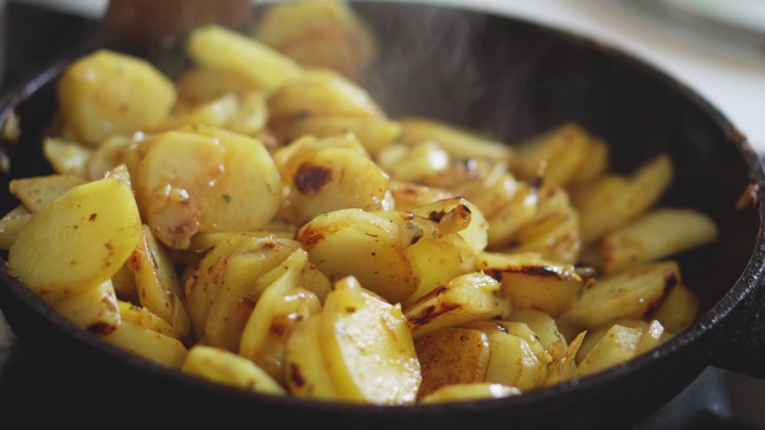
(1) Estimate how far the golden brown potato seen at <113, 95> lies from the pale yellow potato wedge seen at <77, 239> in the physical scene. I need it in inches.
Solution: 5.0
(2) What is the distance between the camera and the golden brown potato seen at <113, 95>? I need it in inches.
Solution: 18.7
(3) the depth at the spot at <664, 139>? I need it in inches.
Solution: 20.1
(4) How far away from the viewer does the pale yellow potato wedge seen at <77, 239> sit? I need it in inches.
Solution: 14.3
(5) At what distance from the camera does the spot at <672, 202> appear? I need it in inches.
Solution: 19.8
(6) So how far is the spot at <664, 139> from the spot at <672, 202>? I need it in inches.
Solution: 1.3
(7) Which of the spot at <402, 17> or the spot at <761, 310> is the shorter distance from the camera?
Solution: spot at <761, 310>
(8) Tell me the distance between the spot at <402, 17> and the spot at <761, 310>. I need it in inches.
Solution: 10.6
